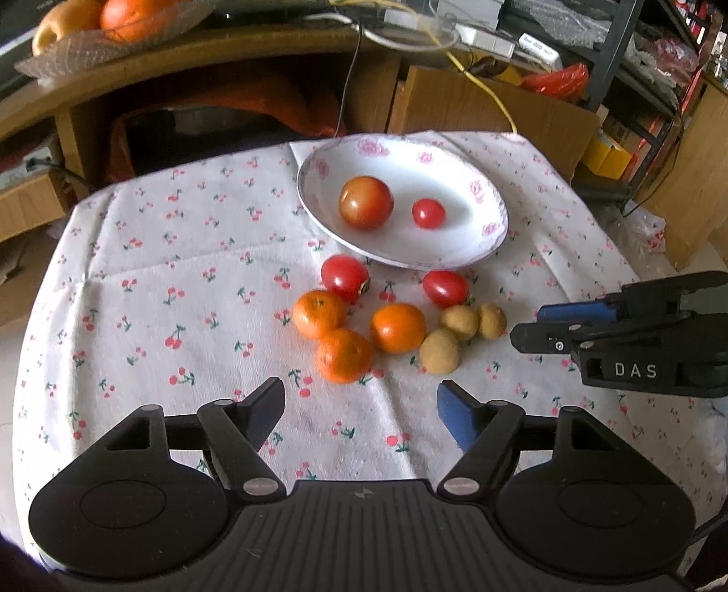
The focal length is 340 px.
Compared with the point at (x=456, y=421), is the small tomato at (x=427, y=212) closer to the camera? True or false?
false
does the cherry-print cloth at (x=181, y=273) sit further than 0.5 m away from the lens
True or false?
false
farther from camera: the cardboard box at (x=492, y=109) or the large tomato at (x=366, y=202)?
The cardboard box is further away.
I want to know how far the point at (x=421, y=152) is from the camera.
Somewhere near 32.8 cm.
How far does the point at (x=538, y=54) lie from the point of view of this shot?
Roughly 49.6 cm.
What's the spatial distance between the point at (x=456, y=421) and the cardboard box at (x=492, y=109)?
About 46.2 cm apart.
